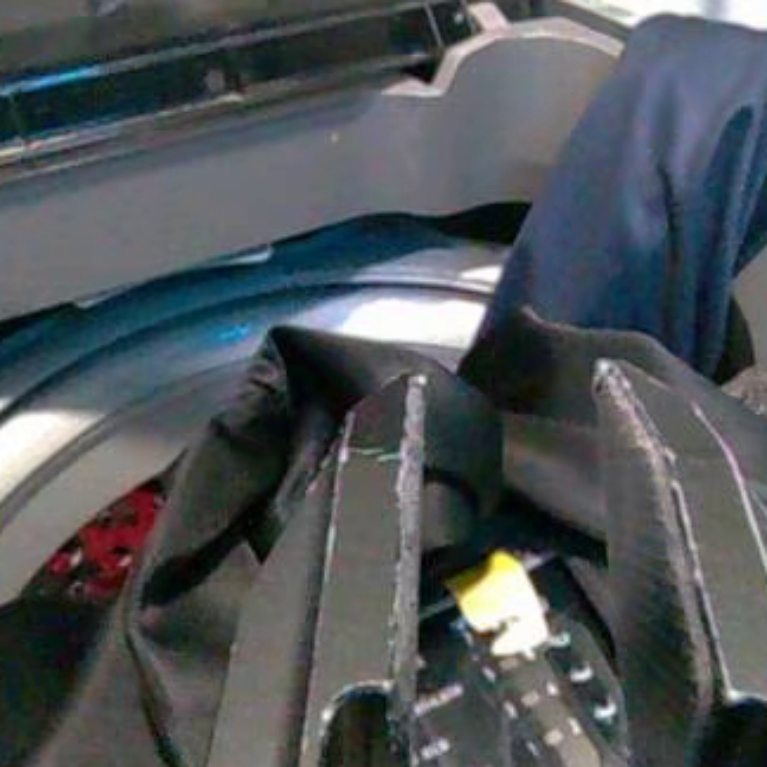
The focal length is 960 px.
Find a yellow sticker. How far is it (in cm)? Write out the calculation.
Pixel: (486, 590)
Opposite edges: (478, 568), (534, 650)
Size in the image = √((534 - 478)² + (650 - 568)²) = 99 px
Actual size ≈ 2.1 cm
Distance = focal length × actual size / size in the image = 960 × 2.1 / 99 = 20.4 cm
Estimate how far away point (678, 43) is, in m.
0.39
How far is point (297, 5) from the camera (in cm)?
46.5
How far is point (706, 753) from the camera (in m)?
0.07
